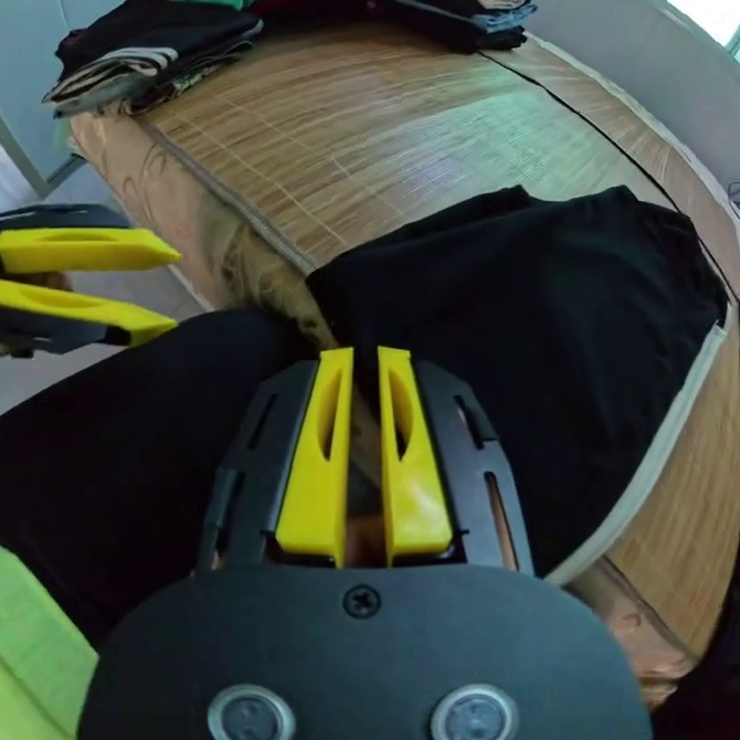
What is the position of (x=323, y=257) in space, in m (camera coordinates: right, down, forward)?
(-0.040, -0.094, 0.248)

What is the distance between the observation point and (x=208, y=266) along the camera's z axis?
0.977 ft

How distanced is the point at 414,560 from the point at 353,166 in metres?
0.348

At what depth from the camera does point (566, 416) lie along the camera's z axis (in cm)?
21.8

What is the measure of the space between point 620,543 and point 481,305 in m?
0.264

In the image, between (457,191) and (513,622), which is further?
(457,191)

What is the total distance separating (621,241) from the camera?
0.290 metres

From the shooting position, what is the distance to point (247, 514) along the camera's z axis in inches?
2.51

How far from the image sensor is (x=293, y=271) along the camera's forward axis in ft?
0.810

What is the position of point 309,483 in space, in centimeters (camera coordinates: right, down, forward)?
(-1.5, 2.8, 7.2)

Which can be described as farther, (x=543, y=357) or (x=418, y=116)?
(x=418, y=116)

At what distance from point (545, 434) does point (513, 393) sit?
4.2 centimetres

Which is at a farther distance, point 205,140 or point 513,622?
point 205,140

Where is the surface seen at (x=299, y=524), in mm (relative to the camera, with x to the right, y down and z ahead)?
(-16, 34, 63)

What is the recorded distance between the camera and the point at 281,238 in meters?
0.250

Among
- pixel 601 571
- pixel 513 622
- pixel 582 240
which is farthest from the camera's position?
pixel 582 240

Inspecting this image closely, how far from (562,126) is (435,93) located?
264 millimetres

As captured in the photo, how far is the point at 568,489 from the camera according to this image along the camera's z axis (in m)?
0.196

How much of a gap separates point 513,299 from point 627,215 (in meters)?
0.284

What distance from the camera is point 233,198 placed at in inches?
10.18

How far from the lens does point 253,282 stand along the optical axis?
263 mm

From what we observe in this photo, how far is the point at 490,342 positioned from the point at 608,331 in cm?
14.1

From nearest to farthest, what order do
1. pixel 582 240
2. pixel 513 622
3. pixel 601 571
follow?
pixel 513 622, pixel 601 571, pixel 582 240
